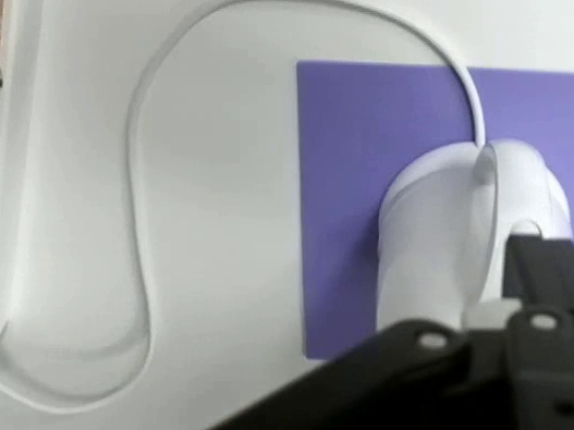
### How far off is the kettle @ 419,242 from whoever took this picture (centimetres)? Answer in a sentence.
Seen from the camera, the kettle @ 419,242 lies at a depth of 46.1 cm.

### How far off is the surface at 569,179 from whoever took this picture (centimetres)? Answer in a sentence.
Seen from the camera, the surface at 569,179 lies at a depth of 53.1 cm.

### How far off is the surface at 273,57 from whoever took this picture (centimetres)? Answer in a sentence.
Seen from the camera, the surface at 273,57 lies at a depth of 51.9 cm.

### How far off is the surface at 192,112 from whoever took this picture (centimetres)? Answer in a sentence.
Seen from the camera, the surface at 192,112 lies at a depth of 55.1 cm.

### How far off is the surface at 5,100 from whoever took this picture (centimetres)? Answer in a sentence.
Seen from the camera, the surface at 5,100 lies at a depth of 52.6 cm.

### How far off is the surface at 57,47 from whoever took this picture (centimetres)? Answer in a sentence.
Seen from the camera, the surface at 57,47 lies at a depth of 54.1 cm.

